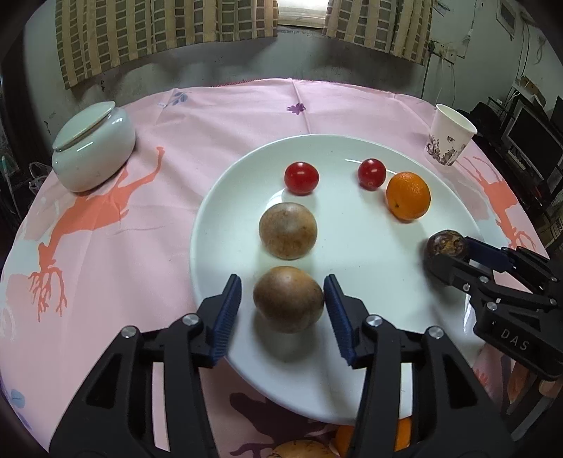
Tell me how far into the scene the paper cup at pixel [449, 141] sits, measured from the camera. Roughly is fine. Answer in a sentence.
Measured from the camera, the paper cup at pixel [449, 141] is 22 cm away.

Camera-to-round brown fruit at pixel [288, 304] range? Roughly is fine. Answer in a sentence.
Along the camera's viewing axis, the round brown fruit at pixel [288, 304] is 10 cm out.

Work out how far the spot at [386, 206] is from the camera's viewpoint. Roughly is fine. Answer in a sentence.
Along the camera's viewing axis, the spot at [386, 206] is 20 cm out.

Is the spot at [411, 232] in excess of 10 cm from the lens? Return a boolean.
true

Is the spot at [131, 179] further away from the camera than the white plate at pixel [369, 268]? Return a boolean.
true

What's the distance to the spot at [143, 220] from the camera position? Roughly is fine. Answer in a sentence.
The camera sees the spot at [143, 220] at a depth of 18 cm.

Depth check: is the spot at [292, 304] in front of the spot at [248, 82] from the camera's point of view? Return a boolean.
true

